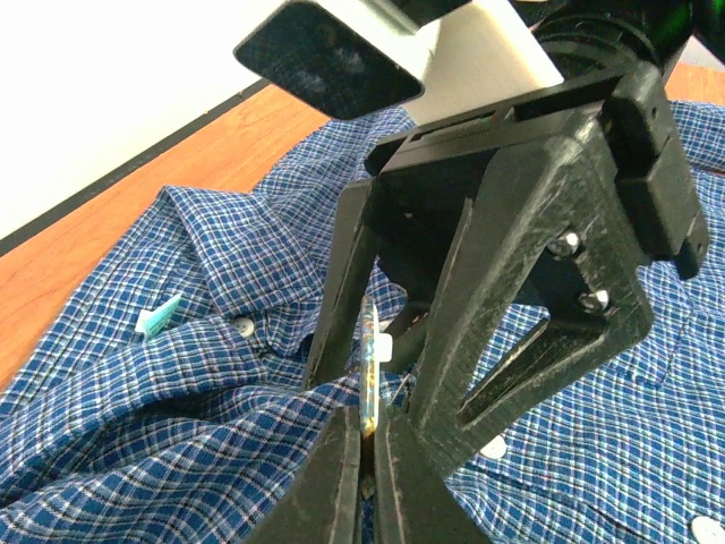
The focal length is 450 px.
### How much further from the lens than the spot at pixel 479,127 is the spot at pixel 690,105, in inches?
9.5

### How much further from the lens than the spot at pixel 365,436 is the spot at pixel 638,116, in inches?
0.8

### How much further from the lens than the spot at pixel 258,481 is the small teal label at 159,315, in inches?
2.1

### How much further from the lens than the spot at pixel 224,501 is the spot at pixel 612,501, in inches?
1.0

### I need the actual distance from the small teal label at 159,315 to the spot at pixel 365,436, not the on-screen one. Report lengths in inches.
5.7

### what's the real distance the spot at pixel 690,105 to the spot at pixel 638,116
Report lengths in inches.
14.0

